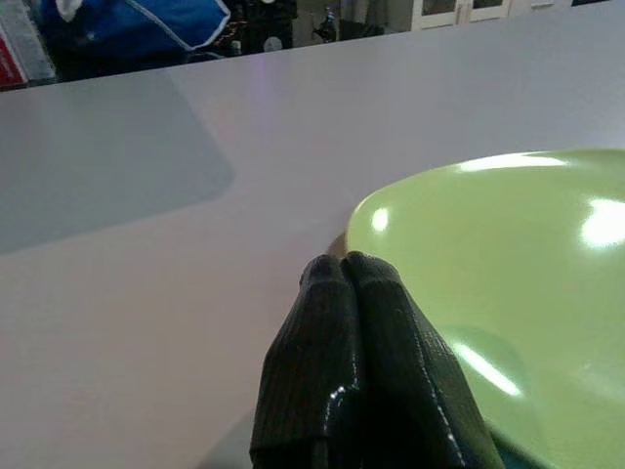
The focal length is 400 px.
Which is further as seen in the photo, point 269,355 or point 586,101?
point 586,101

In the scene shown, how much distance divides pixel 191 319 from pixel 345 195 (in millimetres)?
113

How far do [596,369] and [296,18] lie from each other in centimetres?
97.2

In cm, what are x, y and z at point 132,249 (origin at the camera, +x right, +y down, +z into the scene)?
(-9.6, 0.8, 20.8)

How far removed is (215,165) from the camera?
28.3 cm

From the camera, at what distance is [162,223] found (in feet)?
0.74

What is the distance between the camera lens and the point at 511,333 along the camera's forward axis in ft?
0.44

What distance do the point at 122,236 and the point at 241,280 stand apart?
0.273 ft

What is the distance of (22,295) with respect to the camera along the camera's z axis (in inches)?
7.24

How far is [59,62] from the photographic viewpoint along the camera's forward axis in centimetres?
59.6

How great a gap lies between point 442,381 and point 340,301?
2.2cm

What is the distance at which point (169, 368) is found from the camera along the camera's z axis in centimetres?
14.5

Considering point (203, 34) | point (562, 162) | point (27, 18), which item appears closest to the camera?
point (562, 162)

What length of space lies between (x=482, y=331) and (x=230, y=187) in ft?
0.58

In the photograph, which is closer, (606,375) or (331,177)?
(606,375)

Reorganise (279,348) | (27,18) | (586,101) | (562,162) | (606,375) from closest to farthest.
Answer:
(279,348) < (606,375) < (562,162) < (586,101) < (27,18)

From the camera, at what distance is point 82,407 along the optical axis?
13.4 cm

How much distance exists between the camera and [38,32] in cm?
55.0

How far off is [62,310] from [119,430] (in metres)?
0.07

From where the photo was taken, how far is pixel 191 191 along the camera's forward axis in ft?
0.84

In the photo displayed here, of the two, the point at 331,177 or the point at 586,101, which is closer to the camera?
the point at 331,177

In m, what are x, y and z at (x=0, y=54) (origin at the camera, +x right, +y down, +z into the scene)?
(-0.410, -0.236, 0.515)

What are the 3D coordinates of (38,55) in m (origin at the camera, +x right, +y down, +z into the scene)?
(-0.383, -0.249, 0.545)
